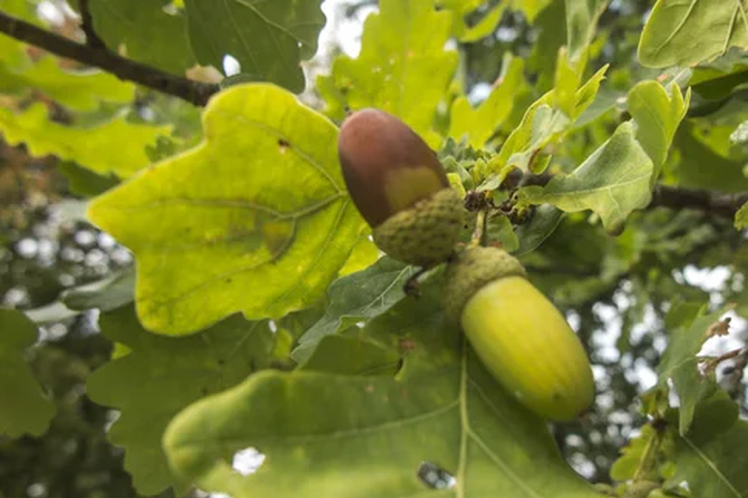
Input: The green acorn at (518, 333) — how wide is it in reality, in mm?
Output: 14 mm
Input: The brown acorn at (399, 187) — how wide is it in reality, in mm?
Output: 15 mm
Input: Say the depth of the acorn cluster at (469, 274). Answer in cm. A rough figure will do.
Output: 20 cm
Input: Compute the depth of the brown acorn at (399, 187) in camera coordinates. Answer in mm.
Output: 202 mm
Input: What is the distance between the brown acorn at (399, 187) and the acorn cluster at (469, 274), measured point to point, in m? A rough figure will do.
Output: 0.02 m
